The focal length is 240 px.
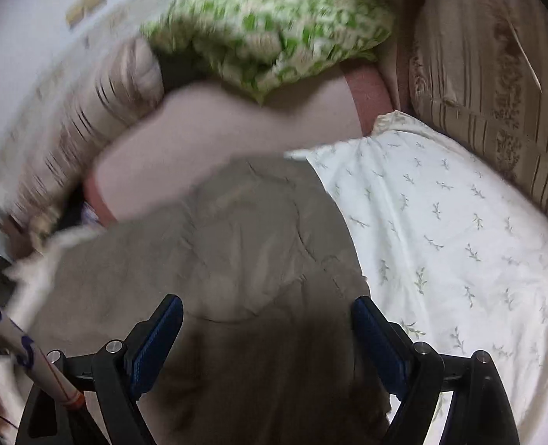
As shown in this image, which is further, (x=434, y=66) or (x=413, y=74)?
(x=413, y=74)

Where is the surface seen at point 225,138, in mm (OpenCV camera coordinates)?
(-97, -170, 457)

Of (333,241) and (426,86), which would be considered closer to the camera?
(333,241)

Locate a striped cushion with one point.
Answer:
(505, 79)

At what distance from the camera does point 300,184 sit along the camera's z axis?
0.230m

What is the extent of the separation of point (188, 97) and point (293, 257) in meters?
0.472

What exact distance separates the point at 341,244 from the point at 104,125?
56.7 cm

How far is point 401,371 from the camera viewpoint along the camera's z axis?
0.063 m

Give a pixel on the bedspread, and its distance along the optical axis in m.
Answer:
[445,235], 0.228 m

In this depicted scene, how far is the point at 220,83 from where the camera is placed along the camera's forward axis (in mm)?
455

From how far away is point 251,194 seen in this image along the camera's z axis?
0.755 feet

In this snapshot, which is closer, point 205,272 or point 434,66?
point 205,272

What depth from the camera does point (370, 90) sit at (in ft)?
1.420

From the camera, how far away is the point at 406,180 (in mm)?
313

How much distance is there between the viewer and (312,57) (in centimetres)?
32.2

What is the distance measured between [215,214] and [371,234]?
0.180 m

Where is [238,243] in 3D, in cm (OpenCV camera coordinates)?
(-2.8, 1.7, 19.0)

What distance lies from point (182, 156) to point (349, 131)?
35.7 cm

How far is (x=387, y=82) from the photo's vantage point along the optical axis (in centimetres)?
43.9
